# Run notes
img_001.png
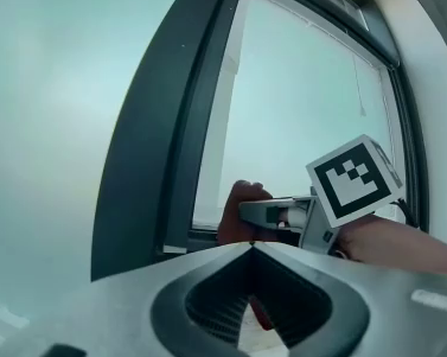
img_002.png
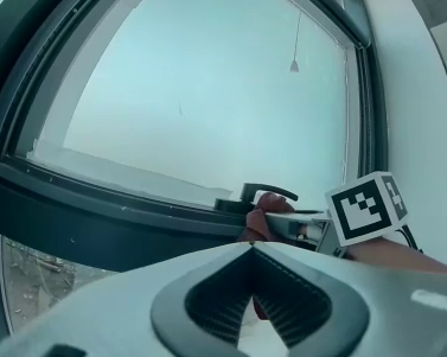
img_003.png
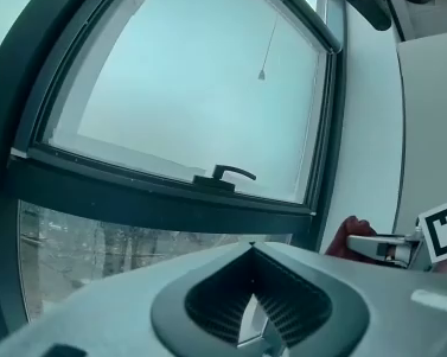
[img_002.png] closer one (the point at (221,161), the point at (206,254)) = The point at (206,254).
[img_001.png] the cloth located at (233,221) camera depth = 247 mm.
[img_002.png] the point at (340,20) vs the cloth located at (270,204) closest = The cloth located at (270,204).
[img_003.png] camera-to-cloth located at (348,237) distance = 247 mm.
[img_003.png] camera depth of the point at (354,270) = 65 mm.
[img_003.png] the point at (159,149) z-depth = 413 mm.
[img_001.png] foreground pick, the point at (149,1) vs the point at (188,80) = The point at (188,80).
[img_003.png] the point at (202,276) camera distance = 77 mm.
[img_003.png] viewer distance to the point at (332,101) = 631 mm.
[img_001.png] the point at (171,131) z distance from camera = 227 mm.
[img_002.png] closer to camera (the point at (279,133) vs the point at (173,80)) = The point at (173,80).
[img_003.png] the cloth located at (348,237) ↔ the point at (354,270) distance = 239 mm.
